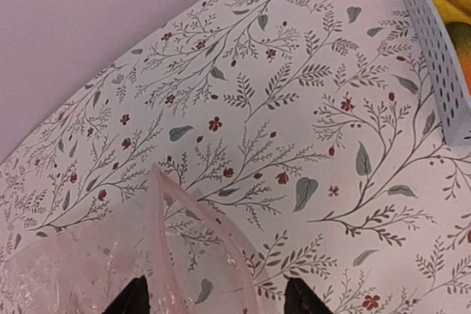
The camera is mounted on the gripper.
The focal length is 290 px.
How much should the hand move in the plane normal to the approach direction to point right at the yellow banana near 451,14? right 9.6 inches, up 4.6 inches
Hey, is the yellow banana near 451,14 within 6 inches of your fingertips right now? no
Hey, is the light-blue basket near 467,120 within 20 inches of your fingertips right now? yes
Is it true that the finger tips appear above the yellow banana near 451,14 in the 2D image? no
